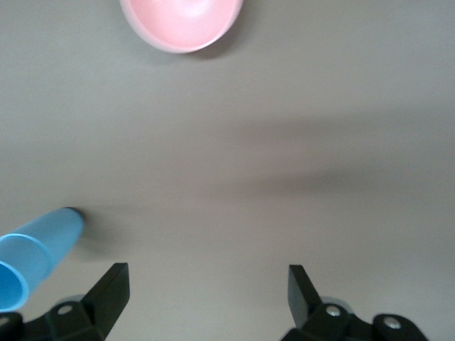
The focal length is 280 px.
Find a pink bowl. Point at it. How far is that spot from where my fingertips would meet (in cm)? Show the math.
Where the fingertips would meet: at (211, 271), depth: about 16.4 cm
Pink bowl: at (179, 26), depth: about 35.4 cm
Ahead = object depth - fingertip depth = 35.4 - 16.4 = 19.0 cm
Right of the fingertips: about -5.4 cm
Down from the fingertips: about -24.8 cm
Distance = sqrt(ahead^2 + right^2 + down^2) = sqrt(19.0^2 + (-5.4)^2 + (-24.8)^2) = 31.7 cm
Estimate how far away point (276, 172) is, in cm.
42.4
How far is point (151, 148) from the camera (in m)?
0.418
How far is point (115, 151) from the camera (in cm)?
42.1
